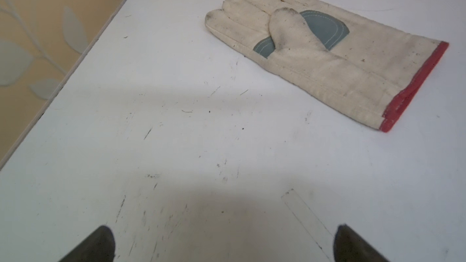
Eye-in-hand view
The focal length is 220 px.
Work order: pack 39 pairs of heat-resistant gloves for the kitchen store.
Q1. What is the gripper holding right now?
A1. Nothing

Q2. depth from camera for the canvas work glove at x=319, y=53
[meters] Reply in plain English.
A2. Roughly 0.230 m from the viewpoint.

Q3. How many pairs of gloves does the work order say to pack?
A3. The work order says to pack 39 pairs of gloves.

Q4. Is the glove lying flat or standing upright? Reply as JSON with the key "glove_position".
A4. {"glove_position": "lying flat"}

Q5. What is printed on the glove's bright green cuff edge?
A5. The edge of the glove's cuff is red, not bright green, and no print can be seen on it.

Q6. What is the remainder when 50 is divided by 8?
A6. The remainder is 2, because 8 times 6 is 48.

Q7. What's the horizontal offset of the canvas work glove at x=319, y=53 from the tool tip in this view (meters)? Reply in plain English.
A7. Close to 0.102 m right.

